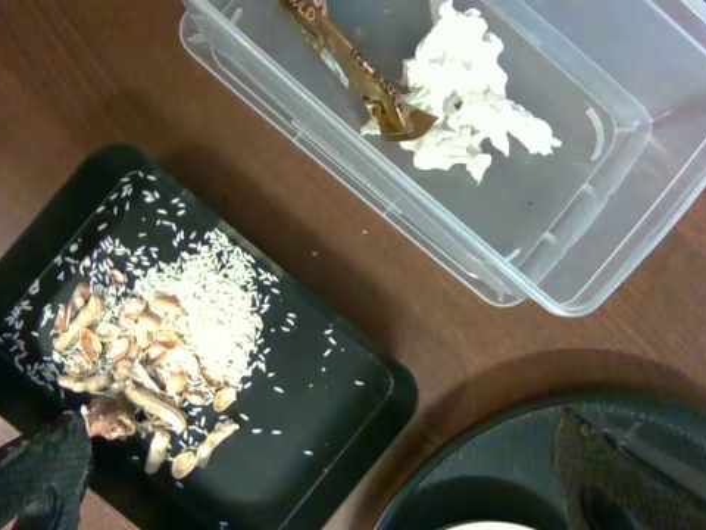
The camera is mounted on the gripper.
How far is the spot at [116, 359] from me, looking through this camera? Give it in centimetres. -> 32.6 cm or so.
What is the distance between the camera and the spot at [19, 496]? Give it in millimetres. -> About 71 mm from the camera.
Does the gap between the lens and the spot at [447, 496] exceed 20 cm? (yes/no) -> Yes
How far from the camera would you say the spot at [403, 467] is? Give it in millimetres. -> Its depth is about 351 mm.
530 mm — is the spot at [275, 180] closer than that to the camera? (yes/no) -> Yes
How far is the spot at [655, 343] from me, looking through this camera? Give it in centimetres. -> Somewhere near 37.2 cm.
